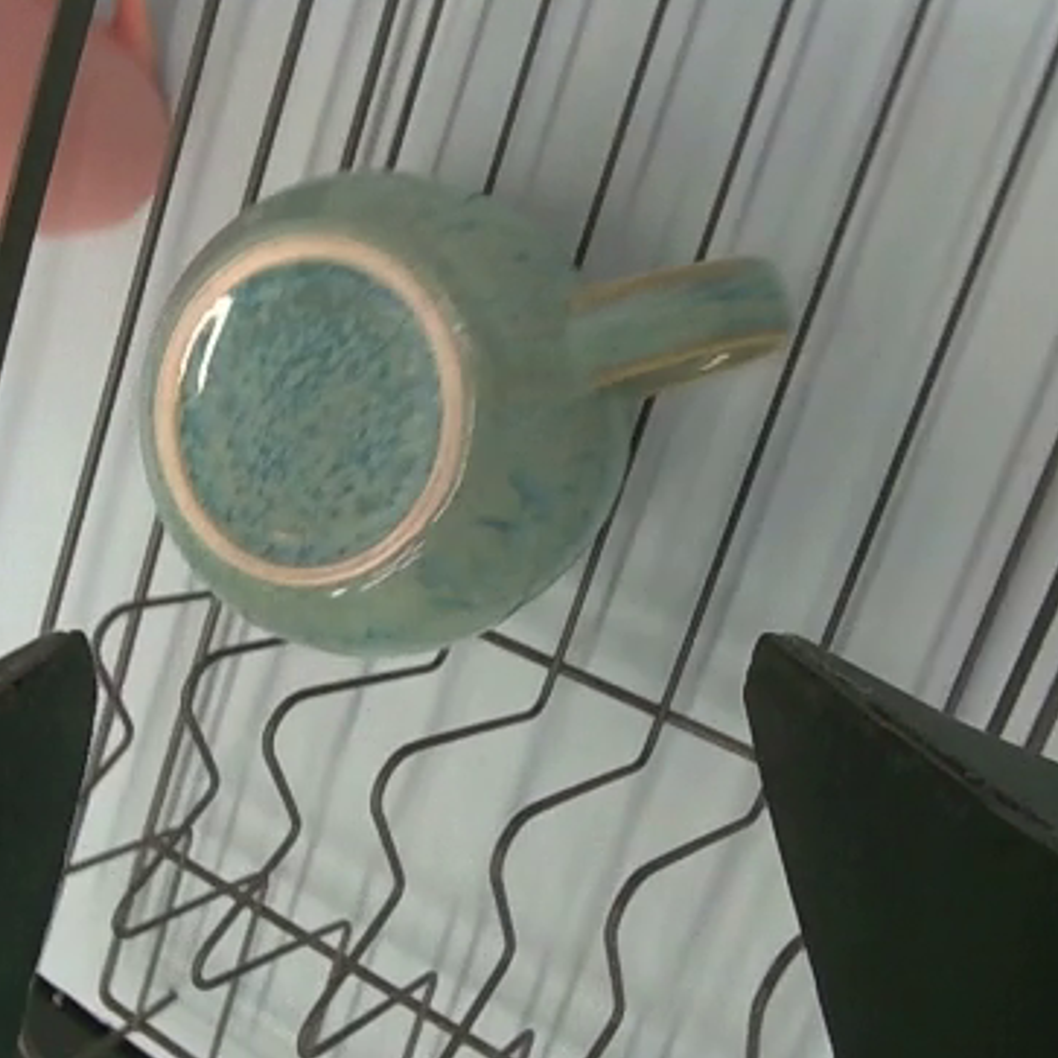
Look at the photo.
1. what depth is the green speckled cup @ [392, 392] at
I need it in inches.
About 8.8 inches
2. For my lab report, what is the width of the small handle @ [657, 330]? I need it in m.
About 0.022 metres
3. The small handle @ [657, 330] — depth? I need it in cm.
About 22.1 centimetres
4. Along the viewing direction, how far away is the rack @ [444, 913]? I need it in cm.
About 33.9 centimetres
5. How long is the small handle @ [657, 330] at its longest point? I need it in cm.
About 4.6 centimetres
